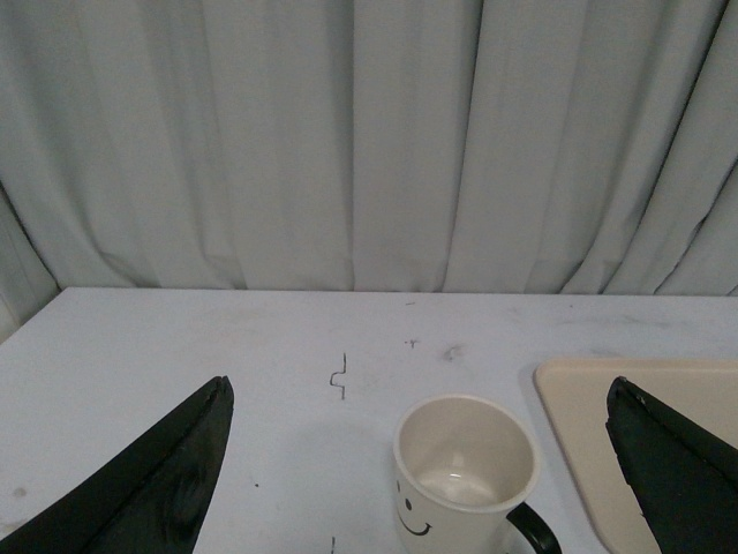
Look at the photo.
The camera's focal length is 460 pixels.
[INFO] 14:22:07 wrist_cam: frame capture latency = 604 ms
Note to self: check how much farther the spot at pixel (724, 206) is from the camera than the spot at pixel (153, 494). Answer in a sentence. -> That's about 0.451m.
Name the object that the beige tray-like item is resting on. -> The white table
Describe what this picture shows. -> Two dark gripper fingers reach over a marked white table holding a white smiley-face mug and a flat beige tray-like object, with pale grey curtains behind.
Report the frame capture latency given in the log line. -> 604 ms
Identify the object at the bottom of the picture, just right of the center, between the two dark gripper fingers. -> It is a white mug with a smiley face and a black handle.
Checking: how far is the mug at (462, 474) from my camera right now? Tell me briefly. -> Looks like 0.378m.
